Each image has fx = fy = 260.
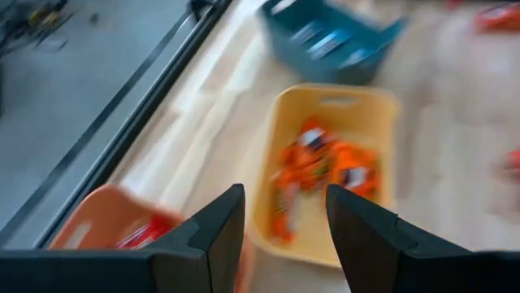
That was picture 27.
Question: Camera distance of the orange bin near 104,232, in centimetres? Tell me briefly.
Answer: 31.4 cm from the camera.

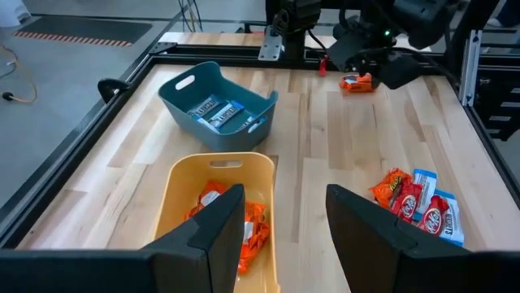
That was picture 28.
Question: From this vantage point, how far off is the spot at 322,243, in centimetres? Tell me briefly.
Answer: Roughly 36.5 cm from the viewpoint.

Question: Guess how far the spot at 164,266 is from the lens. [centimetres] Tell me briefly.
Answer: Roughly 3.9 cm.

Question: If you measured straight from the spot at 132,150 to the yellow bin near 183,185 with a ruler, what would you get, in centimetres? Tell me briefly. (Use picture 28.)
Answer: They're about 18.0 cm apart.

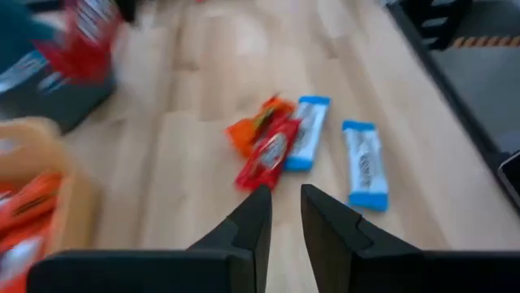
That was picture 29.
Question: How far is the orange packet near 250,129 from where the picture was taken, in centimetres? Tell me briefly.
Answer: About 26.0 cm from the camera.

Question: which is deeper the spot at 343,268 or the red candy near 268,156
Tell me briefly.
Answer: My answer is the red candy near 268,156.

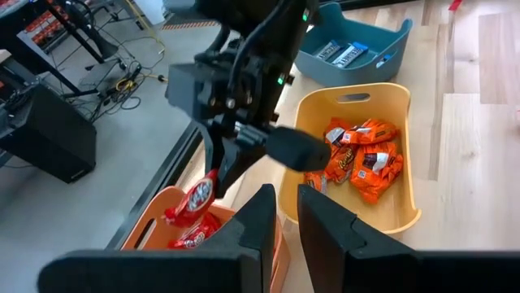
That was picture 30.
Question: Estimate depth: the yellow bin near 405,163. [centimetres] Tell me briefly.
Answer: That's 31.2 cm.

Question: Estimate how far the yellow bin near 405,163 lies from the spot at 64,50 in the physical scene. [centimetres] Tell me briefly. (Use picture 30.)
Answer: That's roughly 490.9 cm.

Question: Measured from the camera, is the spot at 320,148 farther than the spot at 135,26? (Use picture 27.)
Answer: no

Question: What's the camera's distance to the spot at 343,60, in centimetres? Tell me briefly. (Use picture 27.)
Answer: Roughly 44.7 cm.

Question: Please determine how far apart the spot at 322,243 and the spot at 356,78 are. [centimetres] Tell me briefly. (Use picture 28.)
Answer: My estimate is 38.6 cm.

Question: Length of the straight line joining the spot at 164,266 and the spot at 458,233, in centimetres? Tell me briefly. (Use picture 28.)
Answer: 42.5 cm

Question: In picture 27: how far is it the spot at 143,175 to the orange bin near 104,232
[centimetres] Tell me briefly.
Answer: ~9.7 cm

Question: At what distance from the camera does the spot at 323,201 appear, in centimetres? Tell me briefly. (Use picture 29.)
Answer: Somewhere near 8.7 cm.

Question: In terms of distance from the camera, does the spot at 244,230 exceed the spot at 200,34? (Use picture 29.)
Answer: no

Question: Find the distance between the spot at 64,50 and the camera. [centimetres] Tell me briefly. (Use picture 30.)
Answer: The spot at 64,50 sits about 383.7 cm away.

